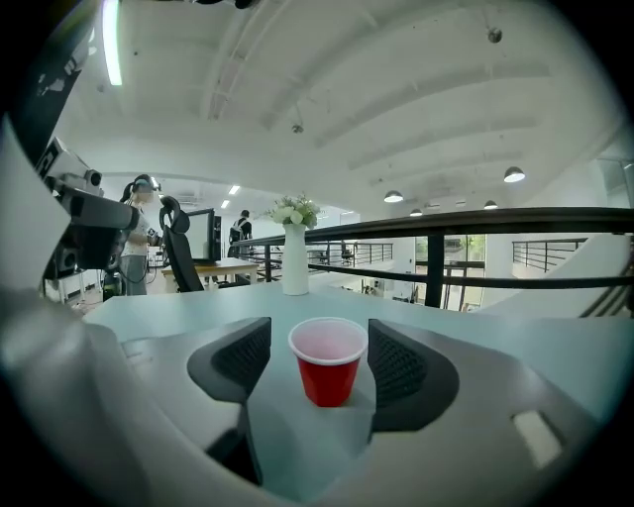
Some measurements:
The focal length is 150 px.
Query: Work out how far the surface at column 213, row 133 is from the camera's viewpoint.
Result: Looks like 2.16 m.
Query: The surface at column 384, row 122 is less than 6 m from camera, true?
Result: yes
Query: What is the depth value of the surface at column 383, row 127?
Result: 2.85 m.
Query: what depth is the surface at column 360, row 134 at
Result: It's 3.20 m away.
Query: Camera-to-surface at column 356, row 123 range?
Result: 2.81 m or so.
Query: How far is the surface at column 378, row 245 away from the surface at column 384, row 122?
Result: Approximately 4.69 m.
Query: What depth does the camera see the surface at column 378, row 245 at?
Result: It's roughly 6.30 m from the lens.
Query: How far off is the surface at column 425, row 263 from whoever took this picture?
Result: Looks like 6.16 m.
